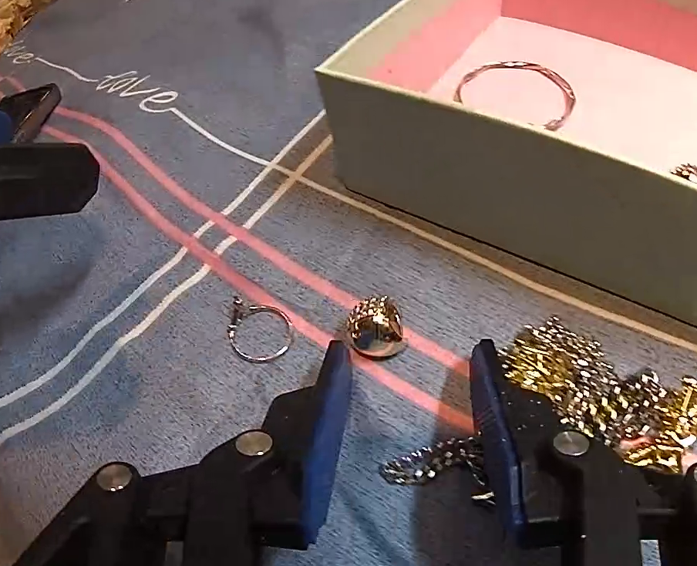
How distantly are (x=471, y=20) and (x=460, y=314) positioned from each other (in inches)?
5.68

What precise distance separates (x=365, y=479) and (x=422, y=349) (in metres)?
0.039

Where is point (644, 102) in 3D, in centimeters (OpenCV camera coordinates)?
(12.6, -7.5, 16.3)

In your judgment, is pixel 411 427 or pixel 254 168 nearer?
pixel 411 427

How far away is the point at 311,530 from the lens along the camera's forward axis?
0.232 ft

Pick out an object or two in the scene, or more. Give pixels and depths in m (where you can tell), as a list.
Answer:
- box (602,226): 0.106 m
- bangle (514,92)

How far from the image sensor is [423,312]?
0.135 metres

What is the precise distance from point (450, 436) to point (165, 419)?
80 millimetres

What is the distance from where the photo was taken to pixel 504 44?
19.9 centimetres

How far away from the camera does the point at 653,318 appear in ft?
0.379

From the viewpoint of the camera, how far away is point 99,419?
0.128 m

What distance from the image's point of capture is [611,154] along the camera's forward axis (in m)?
0.089

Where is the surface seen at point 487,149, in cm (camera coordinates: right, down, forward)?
(3.4, -3.3, 11.1)

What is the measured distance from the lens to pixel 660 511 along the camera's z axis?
61mm

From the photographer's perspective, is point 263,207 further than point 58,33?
No

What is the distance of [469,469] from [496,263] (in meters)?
0.062

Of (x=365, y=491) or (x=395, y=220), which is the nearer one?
(x=365, y=491)

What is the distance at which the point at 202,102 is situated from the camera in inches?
8.29
